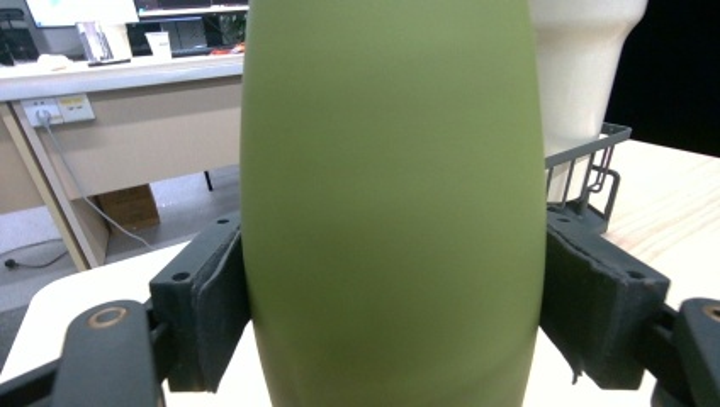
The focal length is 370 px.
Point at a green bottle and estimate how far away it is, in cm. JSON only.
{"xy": [393, 183], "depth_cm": 5.9}
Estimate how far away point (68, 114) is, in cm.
118.6
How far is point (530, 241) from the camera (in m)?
0.070
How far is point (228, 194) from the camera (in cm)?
206.9
